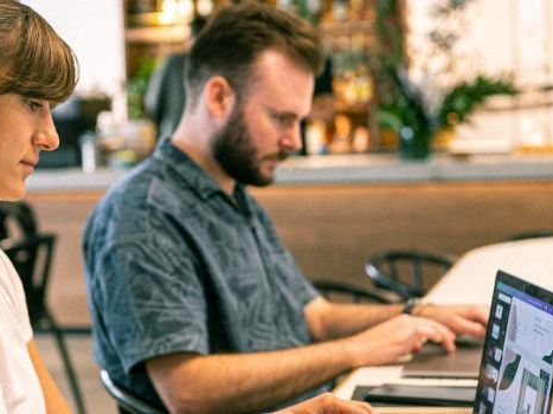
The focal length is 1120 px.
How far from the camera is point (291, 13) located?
8.33 feet

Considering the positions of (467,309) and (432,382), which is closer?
(432,382)

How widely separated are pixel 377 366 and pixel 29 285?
2357 millimetres

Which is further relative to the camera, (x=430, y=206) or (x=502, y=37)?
(x=502, y=37)

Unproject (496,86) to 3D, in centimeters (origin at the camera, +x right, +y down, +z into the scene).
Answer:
(104, -57, 537)

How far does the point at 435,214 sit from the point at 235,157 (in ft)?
10.6

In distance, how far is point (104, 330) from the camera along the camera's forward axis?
2.22 meters

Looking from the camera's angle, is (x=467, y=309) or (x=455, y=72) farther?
(x=455, y=72)

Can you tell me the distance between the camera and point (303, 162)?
583cm

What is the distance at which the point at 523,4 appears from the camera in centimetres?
851

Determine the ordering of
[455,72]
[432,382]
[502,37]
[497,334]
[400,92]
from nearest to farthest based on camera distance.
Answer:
1. [497,334]
2. [432,382]
3. [400,92]
4. [455,72]
5. [502,37]

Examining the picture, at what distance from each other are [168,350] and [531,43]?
7035mm

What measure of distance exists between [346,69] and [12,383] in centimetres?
504

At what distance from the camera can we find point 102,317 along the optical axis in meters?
2.21

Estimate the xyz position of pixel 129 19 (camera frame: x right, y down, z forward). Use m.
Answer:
(-1.22, -1.56, 9.23)

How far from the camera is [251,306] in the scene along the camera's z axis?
2289 millimetres

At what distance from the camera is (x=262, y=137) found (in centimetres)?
240

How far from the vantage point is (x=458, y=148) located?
26.8ft

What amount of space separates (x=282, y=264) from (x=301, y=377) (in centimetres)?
48

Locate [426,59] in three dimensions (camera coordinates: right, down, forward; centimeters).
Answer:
(78, -77, 588)

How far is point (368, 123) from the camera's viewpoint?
876cm

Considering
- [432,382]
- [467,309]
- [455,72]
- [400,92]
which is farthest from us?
[455,72]

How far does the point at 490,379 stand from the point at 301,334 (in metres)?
1.04
